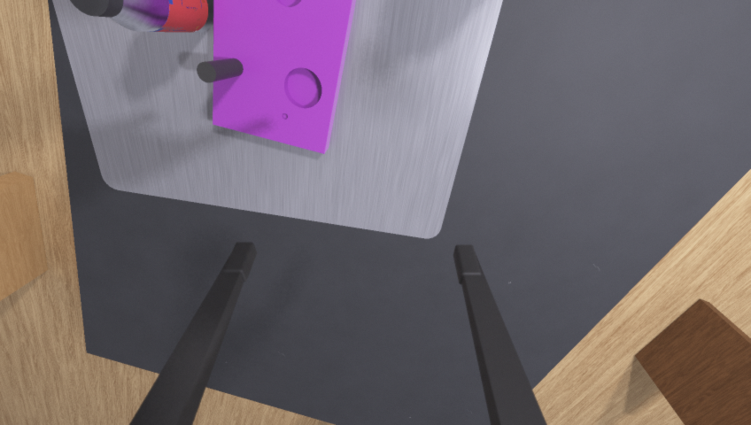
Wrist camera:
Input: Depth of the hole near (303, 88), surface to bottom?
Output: 1.1 centimetres
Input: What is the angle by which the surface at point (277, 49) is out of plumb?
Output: 90 deg
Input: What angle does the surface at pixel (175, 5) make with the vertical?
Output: 0 deg
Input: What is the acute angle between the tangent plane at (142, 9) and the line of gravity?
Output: 23 deg
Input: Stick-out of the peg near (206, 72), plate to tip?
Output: 5.4 centimetres
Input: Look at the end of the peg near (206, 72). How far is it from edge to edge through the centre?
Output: 1.7 centimetres
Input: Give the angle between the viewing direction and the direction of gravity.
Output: 28 deg
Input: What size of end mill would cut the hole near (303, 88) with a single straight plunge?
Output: 3.9 centimetres
